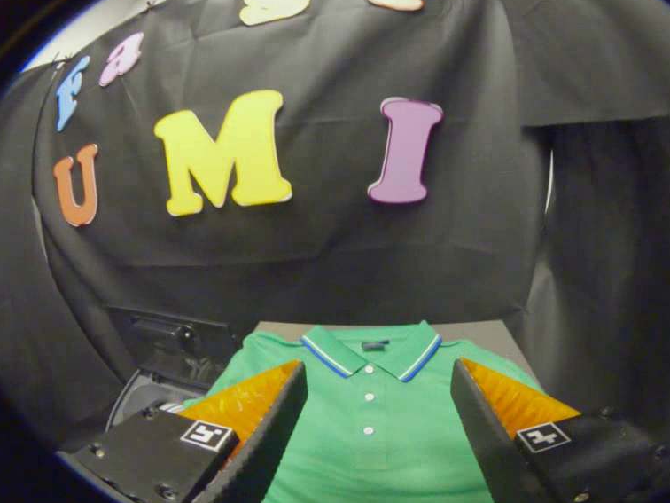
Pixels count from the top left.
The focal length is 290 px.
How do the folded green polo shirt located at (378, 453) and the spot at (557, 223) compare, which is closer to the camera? The folded green polo shirt located at (378, 453).
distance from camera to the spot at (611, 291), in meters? 0.348m.
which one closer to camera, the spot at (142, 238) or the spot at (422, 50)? The spot at (422, 50).
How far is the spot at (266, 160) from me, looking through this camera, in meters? 0.625m.
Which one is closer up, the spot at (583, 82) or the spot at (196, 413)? The spot at (196, 413).
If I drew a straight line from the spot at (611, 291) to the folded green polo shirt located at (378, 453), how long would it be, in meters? 0.535m.
